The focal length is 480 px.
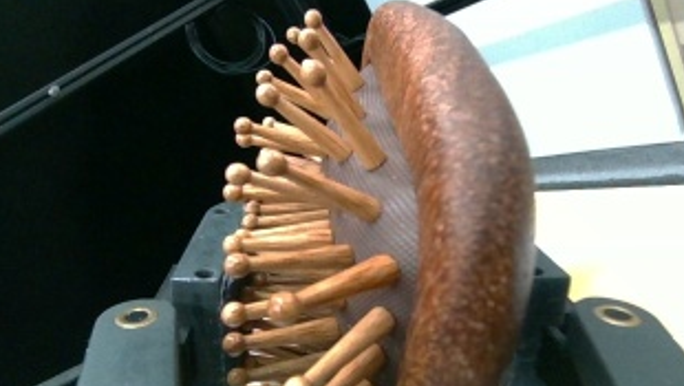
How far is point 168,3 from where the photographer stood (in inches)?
51.06

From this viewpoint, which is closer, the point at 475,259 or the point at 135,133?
the point at 475,259

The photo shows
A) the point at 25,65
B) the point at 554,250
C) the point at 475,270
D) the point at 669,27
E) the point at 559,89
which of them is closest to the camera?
the point at 475,270

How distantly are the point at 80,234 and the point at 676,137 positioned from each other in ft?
5.123

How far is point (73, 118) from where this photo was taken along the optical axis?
1147mm

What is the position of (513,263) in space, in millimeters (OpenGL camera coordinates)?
(20, -8, -58)

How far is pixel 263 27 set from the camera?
1463 mm

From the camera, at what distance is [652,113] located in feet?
4.305

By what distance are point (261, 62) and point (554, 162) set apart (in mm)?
972

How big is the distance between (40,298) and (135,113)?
20.62 inches

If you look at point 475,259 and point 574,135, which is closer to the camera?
point 475,259

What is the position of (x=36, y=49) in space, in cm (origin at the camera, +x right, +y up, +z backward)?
(-73.1, 34.3, -109.8)

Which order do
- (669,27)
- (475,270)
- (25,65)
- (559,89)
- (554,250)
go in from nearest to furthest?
(475,270), (554,250), (25,65), (669,27), (559,89)

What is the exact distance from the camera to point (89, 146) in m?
1.172

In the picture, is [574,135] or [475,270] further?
[574,135]

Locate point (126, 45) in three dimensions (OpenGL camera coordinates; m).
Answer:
(-0.543, 0.373, -1.179)

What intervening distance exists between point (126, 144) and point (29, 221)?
30.1 cm

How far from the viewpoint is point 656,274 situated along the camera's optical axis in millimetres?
321

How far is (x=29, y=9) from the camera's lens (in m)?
1.092

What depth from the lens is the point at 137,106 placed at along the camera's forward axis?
4.092 feet

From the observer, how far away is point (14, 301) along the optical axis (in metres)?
1.080

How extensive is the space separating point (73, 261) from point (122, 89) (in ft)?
1.511

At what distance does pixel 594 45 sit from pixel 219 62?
1008mm
